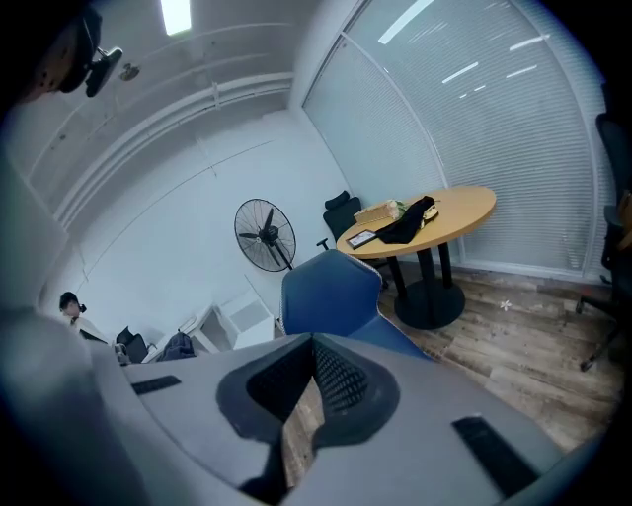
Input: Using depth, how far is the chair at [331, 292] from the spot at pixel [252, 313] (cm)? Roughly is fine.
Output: 90cm
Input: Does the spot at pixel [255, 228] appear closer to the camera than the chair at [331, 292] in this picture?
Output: no
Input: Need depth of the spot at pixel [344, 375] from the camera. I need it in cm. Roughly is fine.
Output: 7cm
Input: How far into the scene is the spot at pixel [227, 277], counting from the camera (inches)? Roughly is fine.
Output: 61in
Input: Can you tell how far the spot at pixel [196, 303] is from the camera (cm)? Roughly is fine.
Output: 142cm
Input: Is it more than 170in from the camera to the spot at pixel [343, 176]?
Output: no
